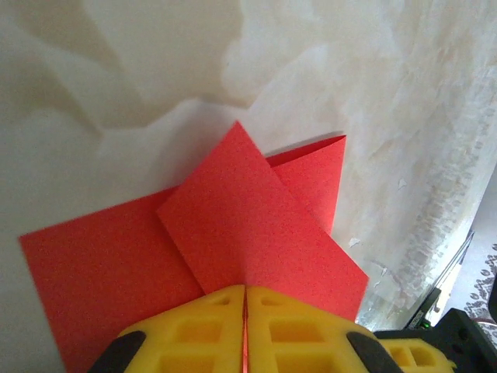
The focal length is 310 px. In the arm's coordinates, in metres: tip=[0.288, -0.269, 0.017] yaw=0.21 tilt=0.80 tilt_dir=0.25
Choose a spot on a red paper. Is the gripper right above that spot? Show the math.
Red paper: pixel (238, 228)
Going straight down, the gripper lands at: (239, 295)
Error right in the image ≈ -0.003 m
Error up in the image ≈ 0.027 m
Image right, in the arm's axes = (cos(yaw), sin(yaw)) = (cos(0.21), sin(0.21)) = (0.978, 0.208)
Image up, in the arm's axes = (-sin(yaw), cos(yaw)) = (-0.208, 0.978)
Move = error right × image right + error up × image up = -0.003 × (0.978, 0.208) + 0.027 × (-0.208, 0.978) = (-0.009, 0.026) m
New position = tip + move = (0.288, -0.269) + (-0.009, 0.026) = (0.279, -0.243) m
Length of the move = √((-0.009)² + 0.026²) = 0.028 m
Lined up (within 0.02 m)? 0.028 ≥ 0.02, so no
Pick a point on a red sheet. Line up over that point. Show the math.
Red sheet: pixel (109, 268)
Going straight down, the gripper lands at: (239, 295)
Error right in the image ≈ -0.035 m
Error up in the image ≈ 0.031 m
Image right, in the arm's axes = (cos(yaw), sin(yaw)) = (cos(0.21), sin(0.21)) = (0.978, 0.208)
Image up, in the arm's axes = (-sin(yaw), cos(yaw)) = (-0.208, 0.978)
Move = error right × image right + error up × image up = -0.035 × (0.978, 0.208) + 0.031 × (-0.208, 0.978) = (-0.041, 0.023) m
New position = tip + move = (0.288, -0.269) + (-0.041, 0.023) = (0.247, -0.246) m
Length of the move = √((-0.041)² + 0.023²) = 0.047 m
Lined up before the move (within 0.02 m)? 0.047 ≥ 0.02, so no
